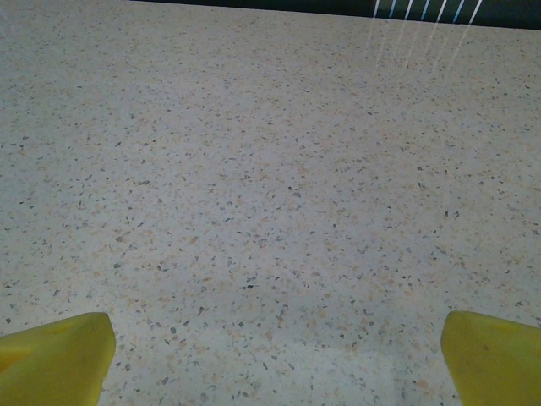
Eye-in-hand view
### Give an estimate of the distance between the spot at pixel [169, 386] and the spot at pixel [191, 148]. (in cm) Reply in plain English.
The 3D distance between the spot at pixel [169, 386] and the spot at pixel [191, 148] comes to 15.6 centimetres.

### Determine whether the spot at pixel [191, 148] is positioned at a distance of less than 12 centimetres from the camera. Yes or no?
no

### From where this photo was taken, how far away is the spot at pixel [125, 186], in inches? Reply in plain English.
From the lens, the spot at pixel [125, 186] is about 8.6 inches away.

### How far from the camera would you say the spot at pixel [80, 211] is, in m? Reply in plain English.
From the lens, the spot at pixel [80, 211] is about 0.204 metres away.

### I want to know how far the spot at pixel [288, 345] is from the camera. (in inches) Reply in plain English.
Looking through the camera, the spot at pixel [288, 345] is about 6.2 inches away.

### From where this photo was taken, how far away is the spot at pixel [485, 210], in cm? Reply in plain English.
The z-distance from the camera to the spot at pixel [485, 210] is 21.1 centimetres.

